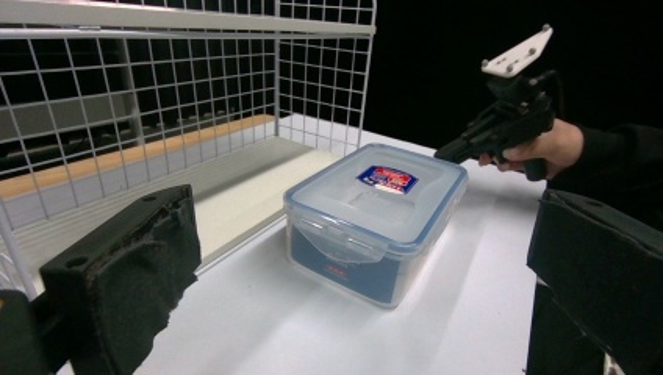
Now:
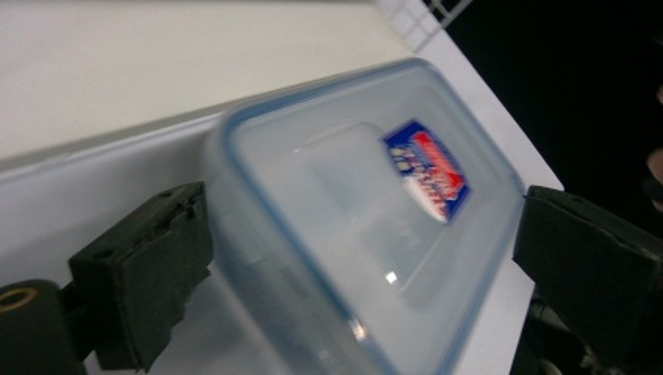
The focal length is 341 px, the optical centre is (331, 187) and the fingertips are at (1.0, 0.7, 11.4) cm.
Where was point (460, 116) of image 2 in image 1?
[398, 153]
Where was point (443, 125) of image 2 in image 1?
[391, 162]
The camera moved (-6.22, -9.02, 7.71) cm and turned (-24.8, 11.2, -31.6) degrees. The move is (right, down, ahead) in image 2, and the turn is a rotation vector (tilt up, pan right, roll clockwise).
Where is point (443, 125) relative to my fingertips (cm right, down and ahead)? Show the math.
Same point in image 1: (391, 162)
Lens distortion: small
With the camera's turn undone = (391, 162) rotated by (24.8, -11.2, 31.6) degrees = (377, 30)
Parallax in y = 30 − 125 = -95 px
Pixels from centre = 30 − 187 = -157 px
Depth = (focal length × move down − pixels from centre × move ahead) ÷ parallax = (341 × (-9.02) − (-157) × 7.71) ÷ (-95) = (-3075.82 − (-1210.47)) ÷ (-95) = -1865.35 ÷ (-95) = 19.6 cm
Right of the camera = (x − centre x) × depth ÷ focal length = (443 − 331) × 19.6 ÷ 341 = 6.4 cm
Down from the camera = (y − centre y) × depth ÷ focal length = (125 − 187) × 19.6 ÷ 341 = -3.6 cm
From the fingertips = (right, down, depth) − fingertips = (6.4, -3.6, 19.6) − (1.0, 0.7, 11.4) = (5.4, -4.3, 8.2) cm
Between the fingers? no
